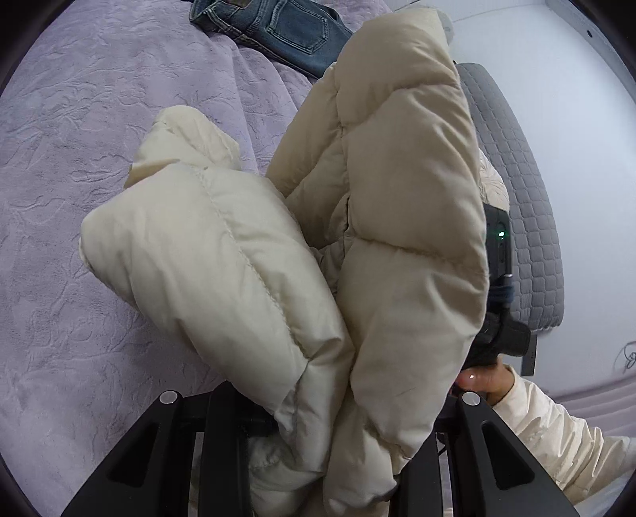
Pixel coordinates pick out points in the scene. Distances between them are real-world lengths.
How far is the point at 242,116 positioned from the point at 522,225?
4.056ft

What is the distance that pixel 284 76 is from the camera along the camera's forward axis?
0.259 meters

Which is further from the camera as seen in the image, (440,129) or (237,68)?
(237,68)

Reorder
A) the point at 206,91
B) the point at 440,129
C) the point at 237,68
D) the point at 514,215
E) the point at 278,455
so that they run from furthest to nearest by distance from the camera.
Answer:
the point at 514,215 → the point at 237,68 → the point at 206,91 → the point at 278,455 → the point at 440,129

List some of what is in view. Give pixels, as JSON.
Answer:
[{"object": "jacket", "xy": [390, 238]}]

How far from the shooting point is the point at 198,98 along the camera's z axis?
16.3 cm

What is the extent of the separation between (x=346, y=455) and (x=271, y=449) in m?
0.028

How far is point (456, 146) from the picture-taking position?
0.143 feet

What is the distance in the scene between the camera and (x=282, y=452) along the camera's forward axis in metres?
0.063

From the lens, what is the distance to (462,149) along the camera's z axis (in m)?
0.044

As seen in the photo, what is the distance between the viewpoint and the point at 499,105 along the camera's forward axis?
33.71 inches

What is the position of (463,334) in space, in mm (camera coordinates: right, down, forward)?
(34, 15, 49)

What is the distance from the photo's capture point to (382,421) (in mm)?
50

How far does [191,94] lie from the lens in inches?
6.24

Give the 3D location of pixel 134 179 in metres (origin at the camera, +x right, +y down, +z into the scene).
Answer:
(-0.061, -0.030, 0.060)

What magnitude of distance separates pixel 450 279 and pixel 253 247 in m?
0.047

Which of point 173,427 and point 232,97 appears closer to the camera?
point 173,427

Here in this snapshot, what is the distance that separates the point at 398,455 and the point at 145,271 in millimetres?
77
